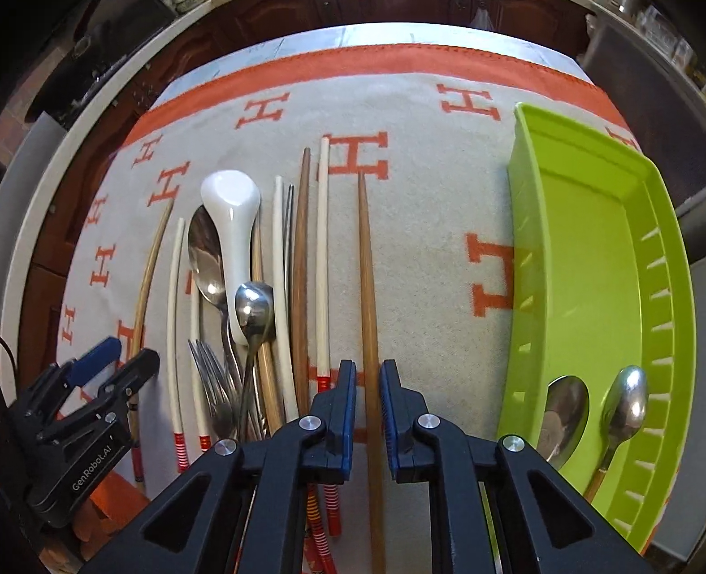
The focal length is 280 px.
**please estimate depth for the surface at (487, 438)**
10.8 cm.

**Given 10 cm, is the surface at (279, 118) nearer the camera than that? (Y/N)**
N.

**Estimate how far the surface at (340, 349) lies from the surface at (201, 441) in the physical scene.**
9.7 cm.

